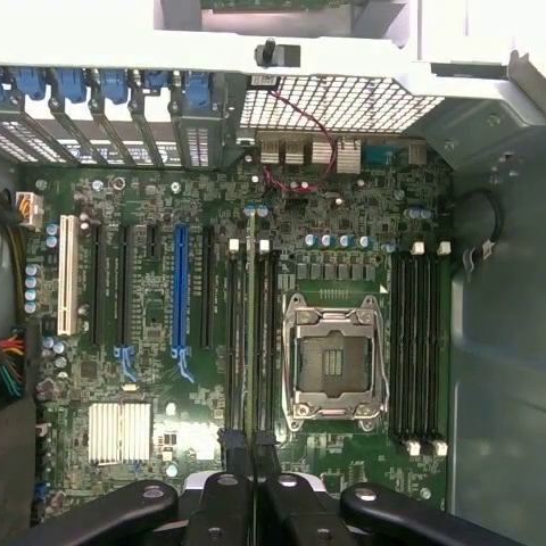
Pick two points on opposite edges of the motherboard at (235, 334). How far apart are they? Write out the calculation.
True size: about 30.5 cm
Edge pixels: (43, 339), (447, 329)
Size in the image = sqrt((447 - 43)^2 + (339 - 329)^2) = 404 px
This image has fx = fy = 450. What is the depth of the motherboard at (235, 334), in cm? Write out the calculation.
Distance from the camera = focal length * true size / size in the image = 450 * 30.5 / 404 = 34.0 cm
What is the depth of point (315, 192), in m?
0.342
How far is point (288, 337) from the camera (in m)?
0.337
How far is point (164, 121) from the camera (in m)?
0.240
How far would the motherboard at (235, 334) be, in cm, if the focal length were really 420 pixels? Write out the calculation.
Distance from the camera = focal length * true size / size in the image = 420 * 30.5 / 404 = 31.7 cm
